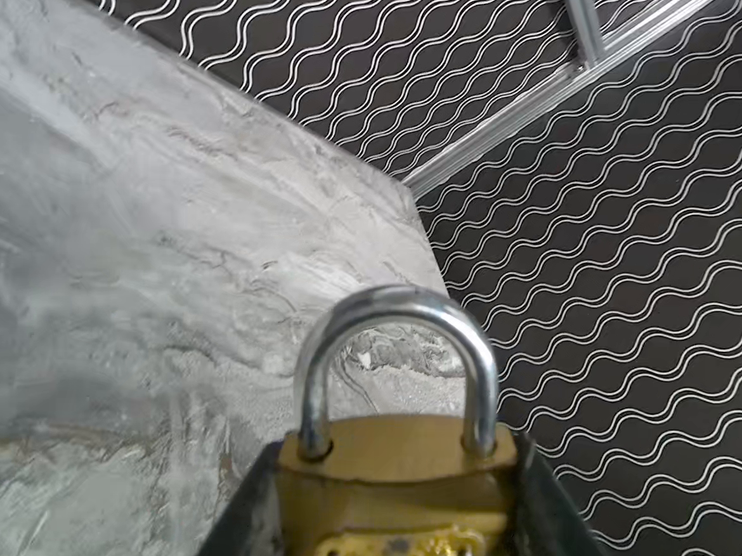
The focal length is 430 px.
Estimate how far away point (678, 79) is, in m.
0.680
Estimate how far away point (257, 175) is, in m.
0.464
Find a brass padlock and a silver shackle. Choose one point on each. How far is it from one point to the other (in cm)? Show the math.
Brass padlock: at (396, 489), depth ≈ 7.4 cm
Silver shackle: at (412, 304), depth ≈ 7.5 cm
Gap across the image ≈ 3.0 cm
Depth gap = 7.5 − 7.4 = 0.1 cm
Total distance = √(gap across the image² + depth gap²) = √(3.0² + 0.1²) = 3.0 cm
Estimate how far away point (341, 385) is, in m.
0.419
